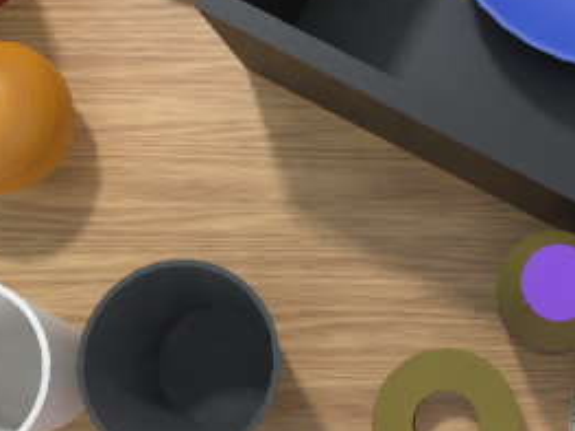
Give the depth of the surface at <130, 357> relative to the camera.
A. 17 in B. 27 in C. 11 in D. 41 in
B
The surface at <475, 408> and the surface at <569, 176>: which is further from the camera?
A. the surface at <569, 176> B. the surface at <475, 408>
B
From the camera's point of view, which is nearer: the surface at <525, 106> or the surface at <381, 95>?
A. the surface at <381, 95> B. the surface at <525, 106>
A
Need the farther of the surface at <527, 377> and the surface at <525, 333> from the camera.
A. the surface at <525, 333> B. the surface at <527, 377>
B
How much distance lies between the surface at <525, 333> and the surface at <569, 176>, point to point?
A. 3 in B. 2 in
A
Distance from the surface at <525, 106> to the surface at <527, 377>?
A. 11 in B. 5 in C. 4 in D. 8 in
B
